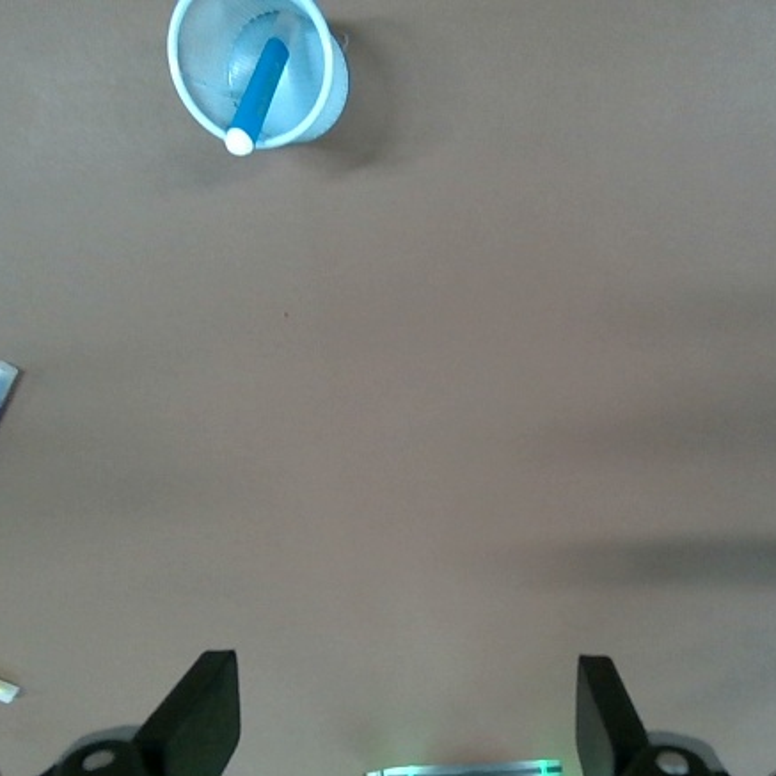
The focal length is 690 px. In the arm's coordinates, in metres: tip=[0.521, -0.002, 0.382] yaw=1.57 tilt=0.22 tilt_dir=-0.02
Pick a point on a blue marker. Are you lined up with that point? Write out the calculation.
Blue marker: at (258, 95)
Spot straight below the gripper: (441, 340)
Offset right in the picture ~ -0.102 m
Offset up in the picture ~ 0.163 m
Picture right, in the arm's axes = (cos(yaw), sin(yaw)) = (cos(1.57), sin(1.57)) = (0.001, 1.000)
Picture up, in the arm's axes = (-sin(yaw), cos(yaw)) = (-1.000, 0.001)
Move = offset right * picture right + offset up * picture up = -0.102 * (0.001, 1.000) + 0.163 * (-1.000, 0.001) = (-0.163, -0.102) m
New position = tip + move = (0.521, -0.002) + (-0.163, -0.102) = (0.358, -0.104) m
Length of the move = sqrt((-0.163)**2 + (-0.102)**2) = 0.192 m
Lined up (within 0.02 m)? 0.192 >= 0.02, so no
